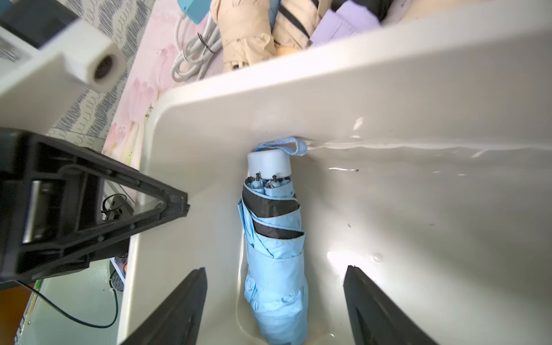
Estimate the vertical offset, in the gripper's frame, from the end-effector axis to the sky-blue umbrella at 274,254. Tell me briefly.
The gripper should go 0.047 m down.
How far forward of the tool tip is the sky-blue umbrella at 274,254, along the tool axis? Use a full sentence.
In the pointing direction, the distance still to close between the jaws and the sky-blue umbrella at 274,254 is 0.055 m.
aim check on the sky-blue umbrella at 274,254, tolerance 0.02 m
no
